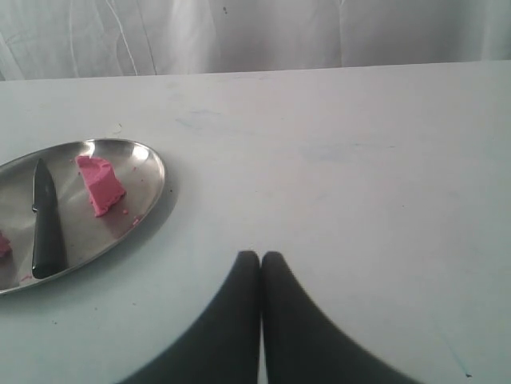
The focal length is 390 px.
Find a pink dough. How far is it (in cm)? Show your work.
Pixel: (105, 190)
Opposite edges: (94, 158), (111, 205)
Size in the image = sqrt((111 - 94)^2 + (205 - 158)^2) = 50 px
Actual size: about 6.2 cm
Depth = focal length * actual size / size in the image = 390 * 6.2 / 50 = 48.4 cm
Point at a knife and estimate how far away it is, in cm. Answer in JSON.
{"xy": [49, 258], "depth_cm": 38.5}
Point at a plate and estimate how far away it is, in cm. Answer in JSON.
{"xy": [91, 235], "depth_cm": 42.4}
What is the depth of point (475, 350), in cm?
27.5
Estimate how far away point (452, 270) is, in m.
0.334
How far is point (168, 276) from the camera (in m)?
0.366
